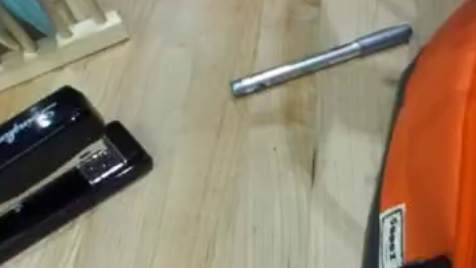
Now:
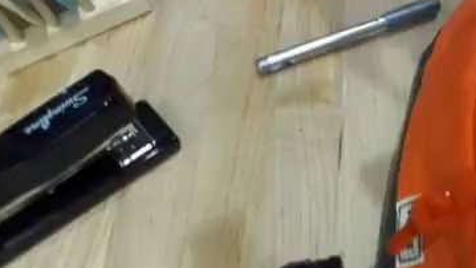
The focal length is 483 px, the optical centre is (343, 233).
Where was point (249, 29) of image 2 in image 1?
[226, 55]
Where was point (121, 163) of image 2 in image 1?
[90, 182]
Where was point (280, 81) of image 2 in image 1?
[254, 103]
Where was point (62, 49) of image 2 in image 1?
[39, 74]
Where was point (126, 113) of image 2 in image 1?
[95, 128]
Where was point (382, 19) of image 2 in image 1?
[355, 44]
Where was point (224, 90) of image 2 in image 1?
[199, 112]
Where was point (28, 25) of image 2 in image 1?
[5, 51]
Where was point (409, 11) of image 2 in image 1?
[381, 36]
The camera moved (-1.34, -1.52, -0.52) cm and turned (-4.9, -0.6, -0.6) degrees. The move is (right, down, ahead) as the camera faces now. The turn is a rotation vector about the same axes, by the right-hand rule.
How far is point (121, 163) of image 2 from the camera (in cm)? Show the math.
Match in image 1: (90, 182)
Lens distortion: small
Without the rotation = (90, 182) rotated by (4.9, 0.6, 0.6) degrees = (94, 137)
Disparity in x = 94 − 121 = -27 px
Pixels from centre = 94 − 343 = -249 px
Depth = (focal length × move right − pixels from centre × move ahead) ÷ disparity = (483 × (-1.34) − (-249) × (-0.52)) ÷ (-27) = (-647.22 − 129.48) ÷ (-27) = -776.7 ÷ (-27) = 28.8 cm
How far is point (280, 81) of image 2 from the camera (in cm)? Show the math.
Match in image 1: (254, 103)
Lens distortion: small
Without the rotation = (254, 103) rotated by (4.9, 0.6, 0.6) degrees = (258, 57)
Disparity in y = 57 − 81 = -24 px
Pixels from centre = 57 − 233 = -176 px
Depth = (focal length × move down − pixels from centre × move ahead) ÷ disparity = (483 × (-1.52) − (-176) × (-0.52)) ÷ (-24) = (-734.16 − 91.52) ÷ (-24) = -825.68 ÷ (-24) = 34.4 cm
